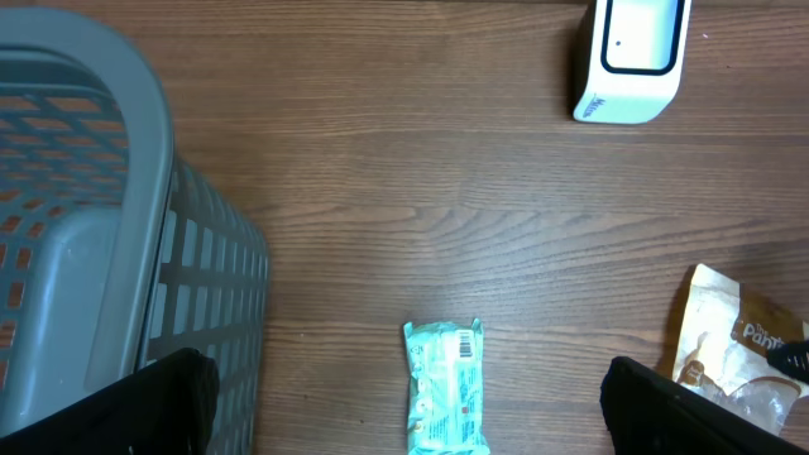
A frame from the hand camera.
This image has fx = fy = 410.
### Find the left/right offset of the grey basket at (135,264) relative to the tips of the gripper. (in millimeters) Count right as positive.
-100

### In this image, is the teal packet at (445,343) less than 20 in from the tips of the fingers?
Yes

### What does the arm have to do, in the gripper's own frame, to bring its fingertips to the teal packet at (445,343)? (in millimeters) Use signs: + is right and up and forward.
(38, -199, 235)

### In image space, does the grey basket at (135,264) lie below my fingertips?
No

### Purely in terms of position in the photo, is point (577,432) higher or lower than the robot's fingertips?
Lower

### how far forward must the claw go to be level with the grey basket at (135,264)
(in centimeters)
5.9

